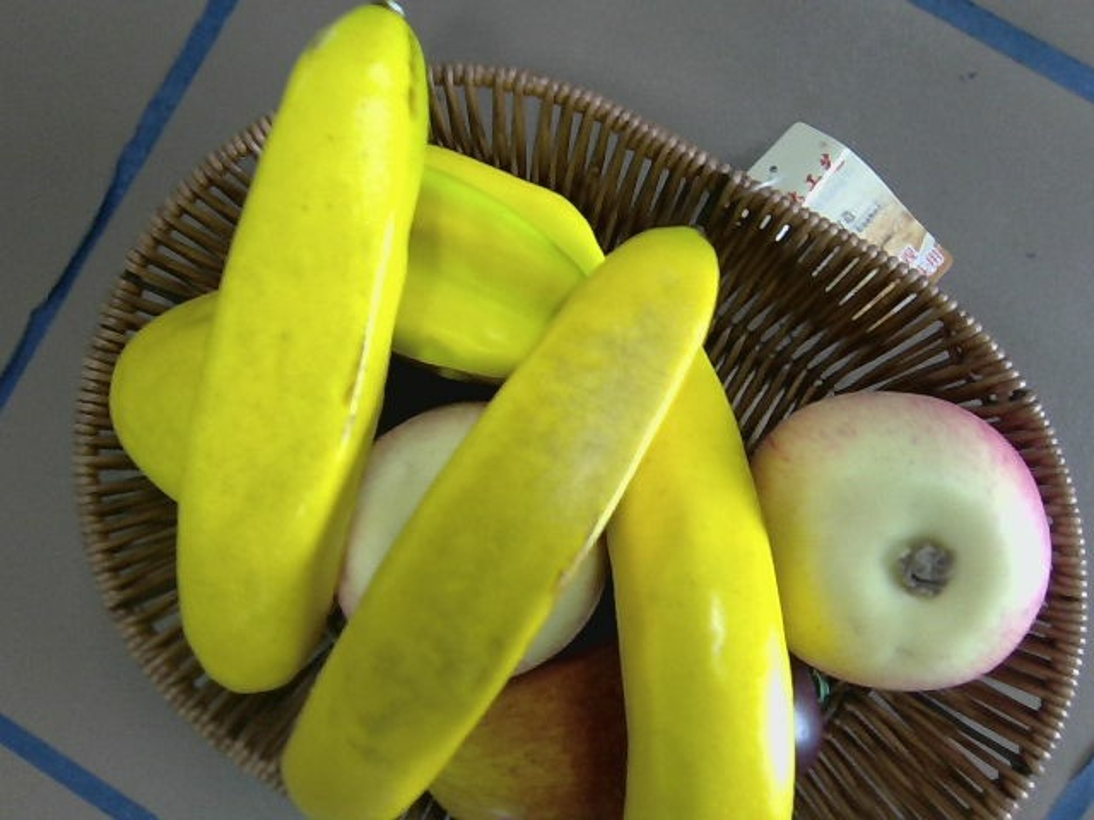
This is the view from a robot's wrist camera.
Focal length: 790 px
Query: Please work out how wide the pink-white fruit located at x=906, y=520 is. Use centimeters. Tell me briefly.
Result: 7 centimeters wide.
